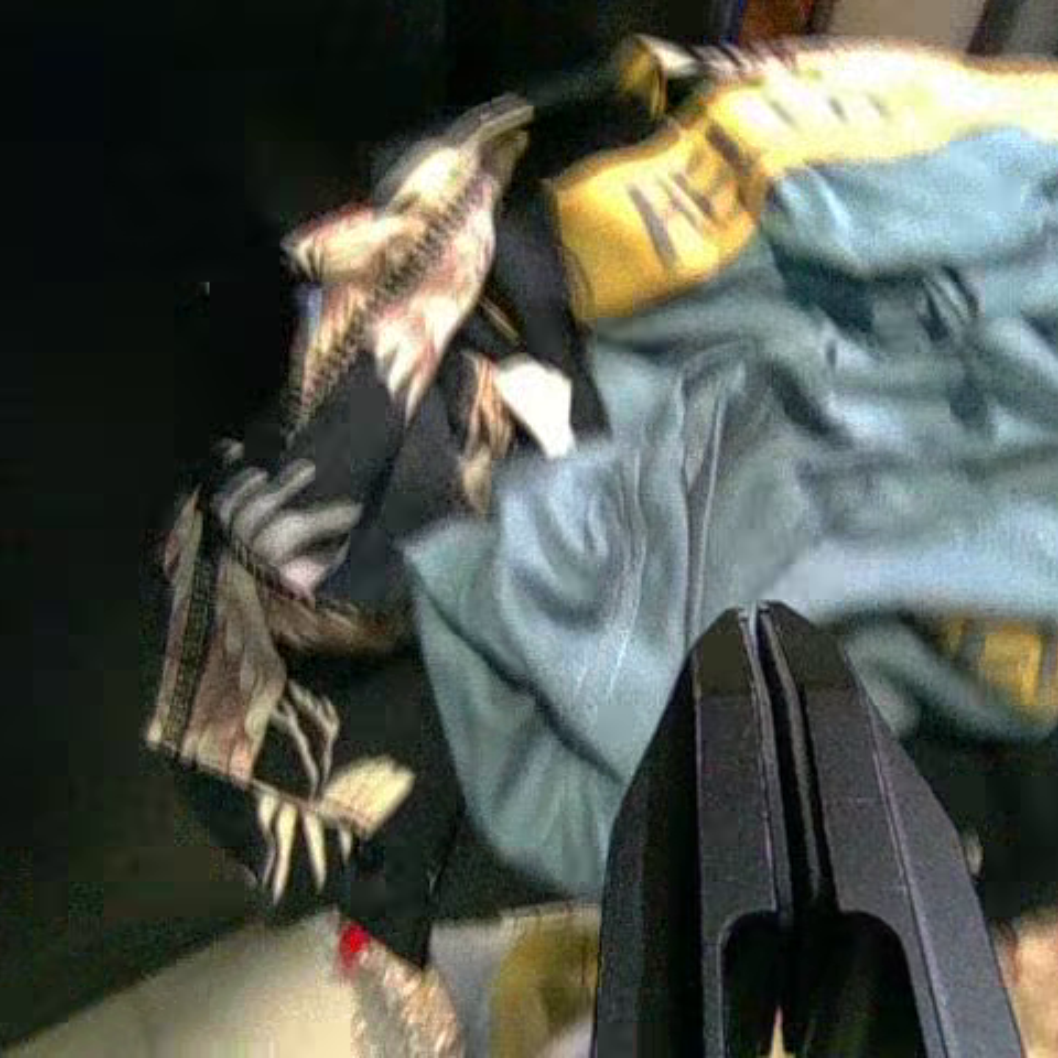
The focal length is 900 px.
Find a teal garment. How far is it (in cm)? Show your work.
Pixel: (880, 424)
Opposite edges: (758, 233), (923, 708)
Apparent span = √((923 − 758)² + (708 − 233)²) = 503 px
Real span ≈ 12.1 cm
Depth = focal length × real span ÷ apparent span = 900 × 12.1 ÷ 503 = 21.7 cm
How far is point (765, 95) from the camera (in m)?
0.230
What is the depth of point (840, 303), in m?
0.219
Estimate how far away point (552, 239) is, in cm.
23.2
